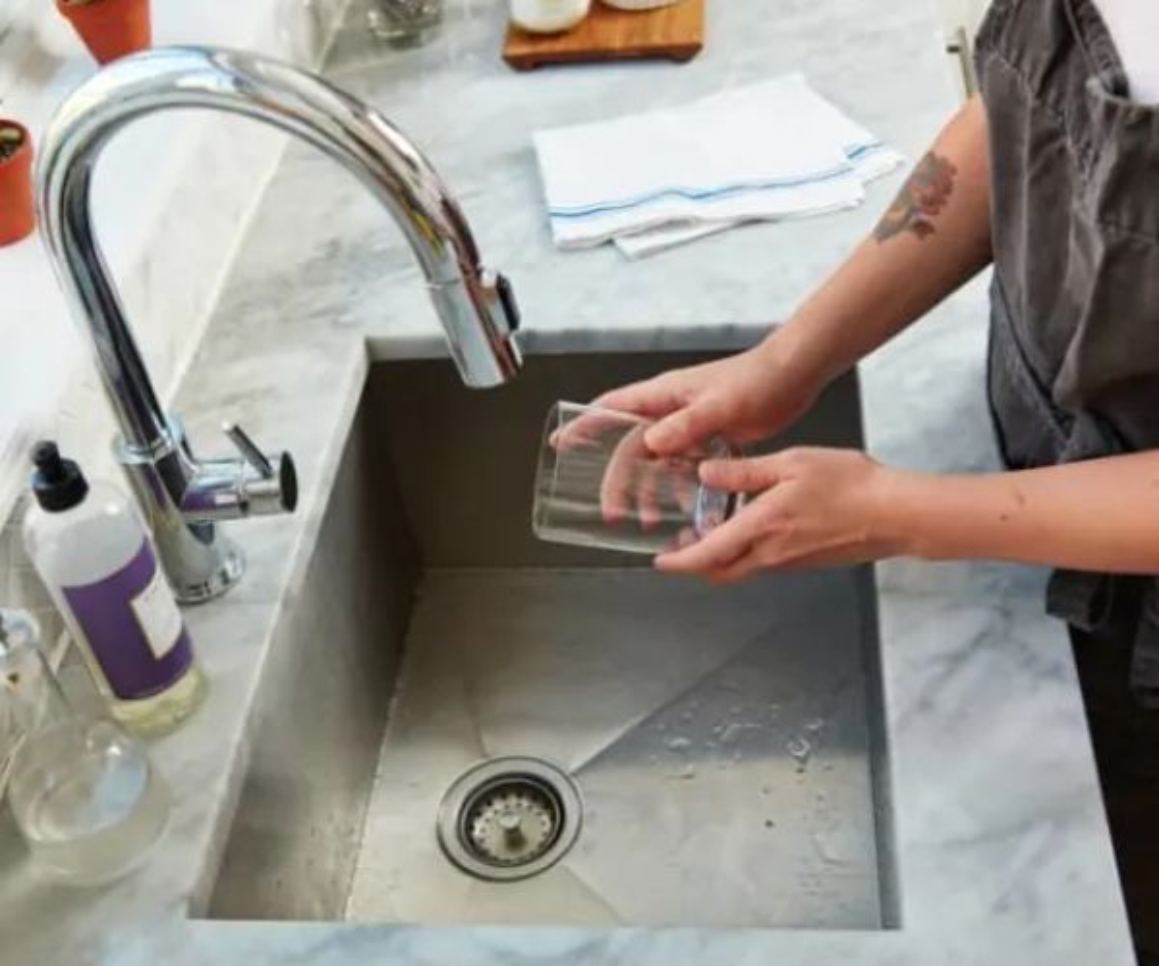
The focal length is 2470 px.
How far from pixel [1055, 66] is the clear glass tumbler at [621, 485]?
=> 0.40 meters
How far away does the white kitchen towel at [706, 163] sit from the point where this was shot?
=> 1.99 meters
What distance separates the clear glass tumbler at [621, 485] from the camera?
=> 1.67 meters
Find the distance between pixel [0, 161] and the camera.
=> 1.72 meters
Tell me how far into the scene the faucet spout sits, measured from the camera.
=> 1.54 meters
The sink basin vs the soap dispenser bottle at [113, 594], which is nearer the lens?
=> The soap dispenser bottle
